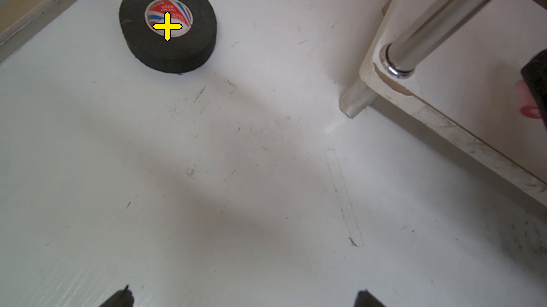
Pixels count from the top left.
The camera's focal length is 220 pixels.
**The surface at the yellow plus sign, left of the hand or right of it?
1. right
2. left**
2. left

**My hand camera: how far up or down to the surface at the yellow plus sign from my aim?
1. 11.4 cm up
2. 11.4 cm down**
1. 11.4 cm up

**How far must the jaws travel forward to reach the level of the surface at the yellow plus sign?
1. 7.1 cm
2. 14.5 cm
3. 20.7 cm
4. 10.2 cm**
3. 20.7 cm

